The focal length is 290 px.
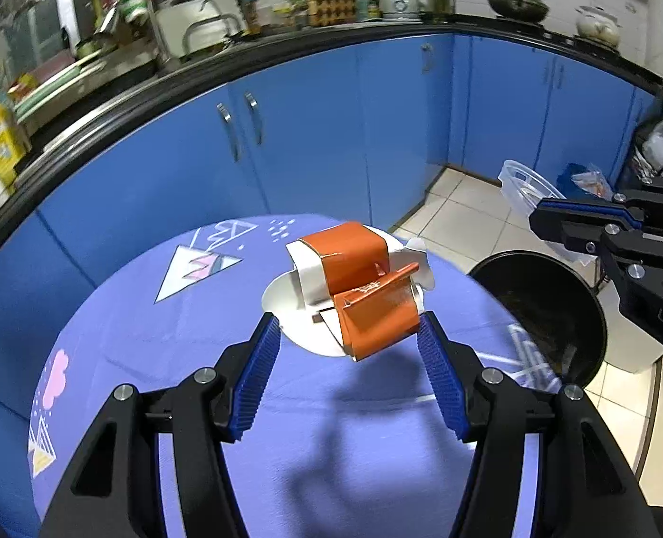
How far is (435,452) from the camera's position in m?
0.17

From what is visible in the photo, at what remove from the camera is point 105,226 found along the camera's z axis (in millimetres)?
350

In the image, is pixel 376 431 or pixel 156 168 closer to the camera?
pixel 376 431

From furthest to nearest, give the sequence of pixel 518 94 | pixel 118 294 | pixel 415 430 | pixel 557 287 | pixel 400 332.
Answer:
1. pixel 518 94
2. pixel 557 287
3. pixel 118 294
4. pixel 415 430
5. pixel 400 332

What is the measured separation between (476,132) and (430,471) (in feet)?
4.65

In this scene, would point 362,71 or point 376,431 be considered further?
point 362,71

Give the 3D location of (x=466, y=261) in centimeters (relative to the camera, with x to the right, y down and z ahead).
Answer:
(50.7, -2.4, 101.8)

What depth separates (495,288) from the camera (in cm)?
39.6

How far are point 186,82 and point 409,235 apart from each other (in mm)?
979

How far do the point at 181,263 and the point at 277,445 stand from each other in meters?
0.24

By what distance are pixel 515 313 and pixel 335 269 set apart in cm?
46.4

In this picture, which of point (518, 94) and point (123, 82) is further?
point (518, 94)

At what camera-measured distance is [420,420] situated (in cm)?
18.4

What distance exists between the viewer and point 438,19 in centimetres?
106.0

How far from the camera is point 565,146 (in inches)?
34.42

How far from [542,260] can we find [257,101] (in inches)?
21.50

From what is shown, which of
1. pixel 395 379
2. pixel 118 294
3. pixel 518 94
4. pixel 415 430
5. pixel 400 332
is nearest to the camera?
pixel 400 332

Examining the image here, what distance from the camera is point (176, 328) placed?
0.874ft

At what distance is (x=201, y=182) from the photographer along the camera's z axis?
45.7 centimetres

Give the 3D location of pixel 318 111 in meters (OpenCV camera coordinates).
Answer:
(-0.034, -0.351, 0.590)

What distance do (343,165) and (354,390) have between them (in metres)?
0.66

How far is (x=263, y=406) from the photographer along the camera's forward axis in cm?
20.8

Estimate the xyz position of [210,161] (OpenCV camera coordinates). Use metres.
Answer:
(-0.211, -0.181, 0.452)
